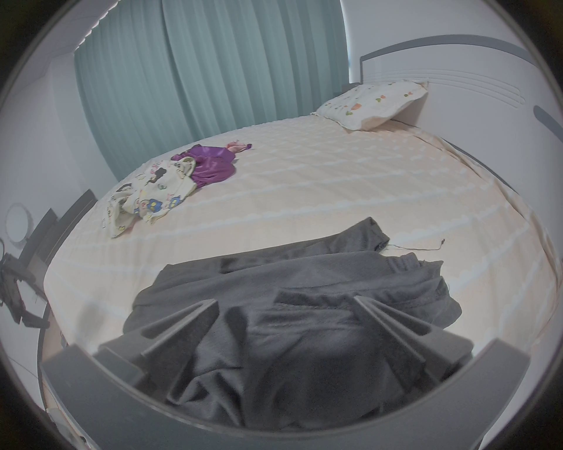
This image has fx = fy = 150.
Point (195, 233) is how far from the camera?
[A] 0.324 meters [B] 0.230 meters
[B]

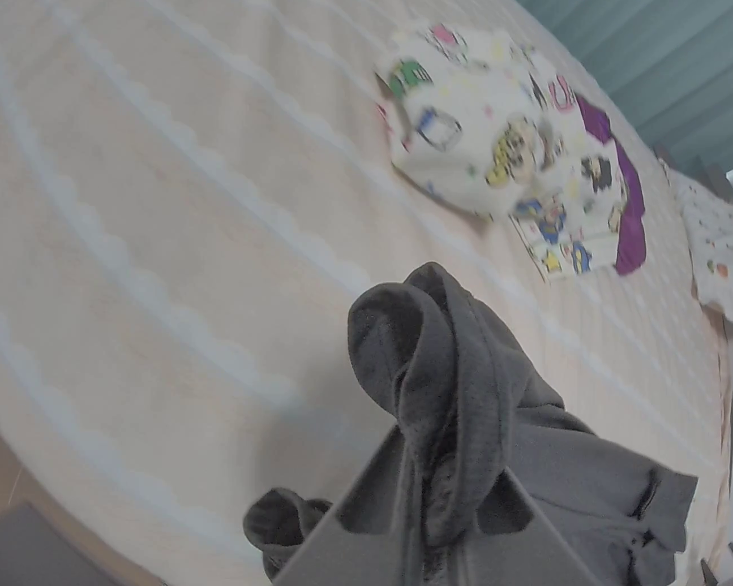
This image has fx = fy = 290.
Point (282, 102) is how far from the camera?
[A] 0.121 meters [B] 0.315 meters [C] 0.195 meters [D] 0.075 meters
[C]

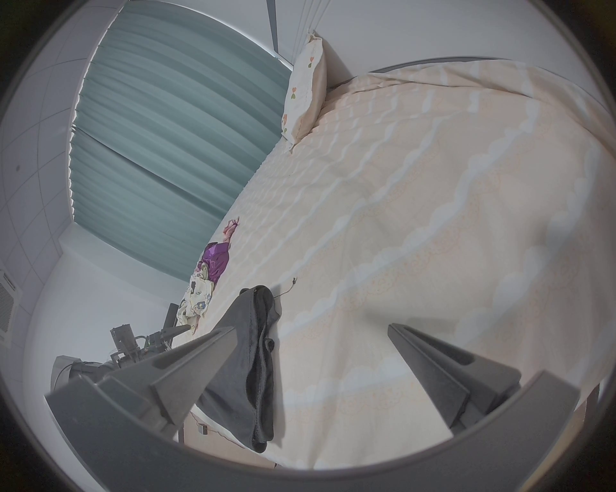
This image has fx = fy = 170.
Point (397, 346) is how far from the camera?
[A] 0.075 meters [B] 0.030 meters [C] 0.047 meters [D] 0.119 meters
[A]

